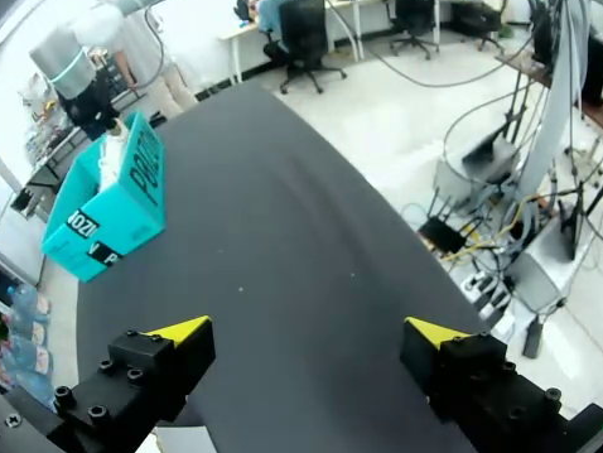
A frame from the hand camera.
Estimate how far the spot at (356, 130) lies from the spot at (520, 324) in the physical scene. Round it.
=> around 1.6 metres
i need the depth for the spot at (193, 5)
Round it.
=> around 2.0 metres
Tell me the distance from the camera to the spot at (377, 52). Round it.
=> around 2.7 metres
Tell me the distance from the viewpoint to the spot at (356, 130). Round it.
=> around 1.8 metres
Looking at this photo, what's the depth of the spot at (392, 37)? Round it.
=> around 3.0 metres
The spot at (452, 17): how much farther than the spot at (520, 324)? Round it.
=> around 2.1 metres
